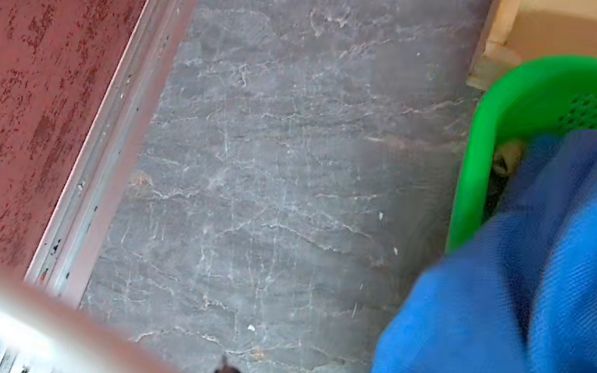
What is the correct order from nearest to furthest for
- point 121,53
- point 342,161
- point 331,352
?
point 331,352 < point 342,161 < point 121,53

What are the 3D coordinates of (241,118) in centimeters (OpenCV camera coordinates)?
(-5.8, -6.4, 49.7)

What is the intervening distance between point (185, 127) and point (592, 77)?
0.332m

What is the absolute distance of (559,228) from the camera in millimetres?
295

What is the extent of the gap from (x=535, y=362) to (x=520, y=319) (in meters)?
0.024

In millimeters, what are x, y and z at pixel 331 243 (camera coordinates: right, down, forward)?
(23, 43, 471)

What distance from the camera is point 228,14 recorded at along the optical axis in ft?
1.712

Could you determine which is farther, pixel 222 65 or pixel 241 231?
pixel 222 65

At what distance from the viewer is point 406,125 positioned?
1.610ft

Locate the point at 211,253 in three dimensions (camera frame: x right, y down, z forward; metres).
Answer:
(-0.083, 0.056, 0.472)

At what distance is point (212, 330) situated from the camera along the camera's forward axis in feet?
1.505

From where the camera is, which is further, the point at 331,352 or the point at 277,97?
the point at 277,97

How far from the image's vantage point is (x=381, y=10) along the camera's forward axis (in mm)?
516

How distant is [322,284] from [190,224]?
12.8 centimetres

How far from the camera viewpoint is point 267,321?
46.0 centimetres

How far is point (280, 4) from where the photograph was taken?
1.711 feet

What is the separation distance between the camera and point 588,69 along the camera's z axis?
15.43 inches

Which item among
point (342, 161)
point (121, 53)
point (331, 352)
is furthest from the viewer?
point (121, 53)

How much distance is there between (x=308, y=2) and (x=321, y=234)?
22.1cm

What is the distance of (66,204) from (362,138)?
314 mm

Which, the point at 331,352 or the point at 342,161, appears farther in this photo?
the point at 342,161

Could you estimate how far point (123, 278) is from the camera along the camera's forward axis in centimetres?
47.0
